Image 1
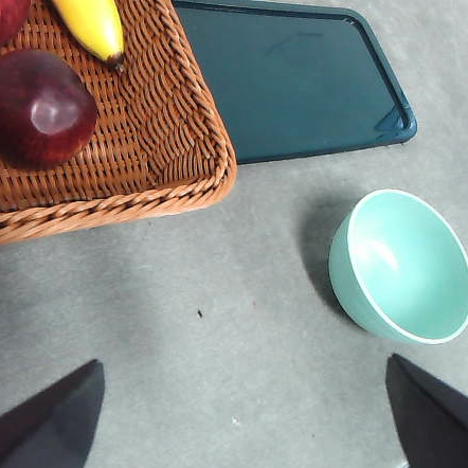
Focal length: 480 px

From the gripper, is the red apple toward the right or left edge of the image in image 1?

Left.

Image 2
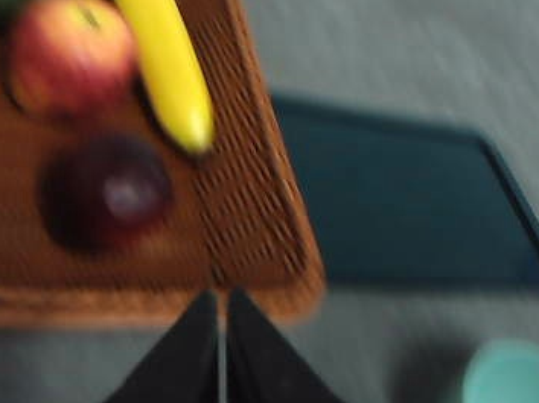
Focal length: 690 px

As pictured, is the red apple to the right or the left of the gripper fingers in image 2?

Left.

